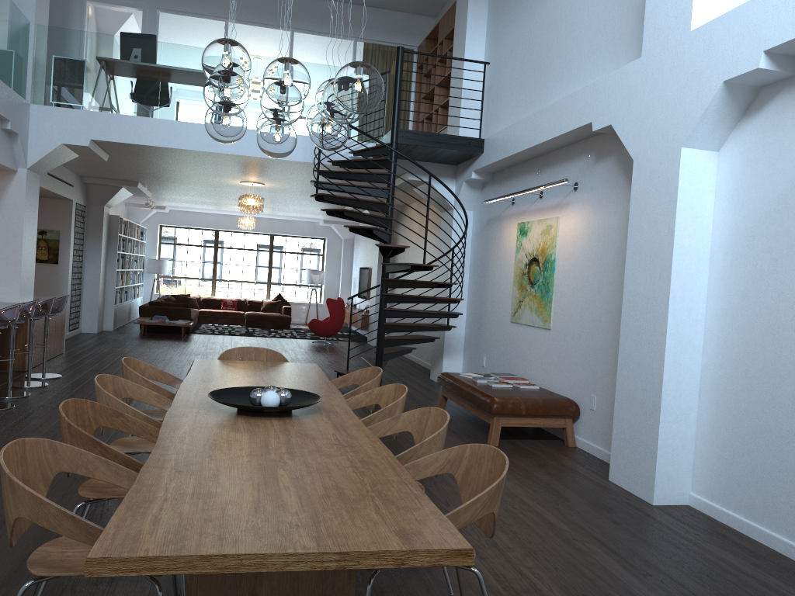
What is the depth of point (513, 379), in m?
7.474
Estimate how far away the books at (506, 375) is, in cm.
781.0
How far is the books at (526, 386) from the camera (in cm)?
717.4
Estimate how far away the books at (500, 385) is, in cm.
713.4
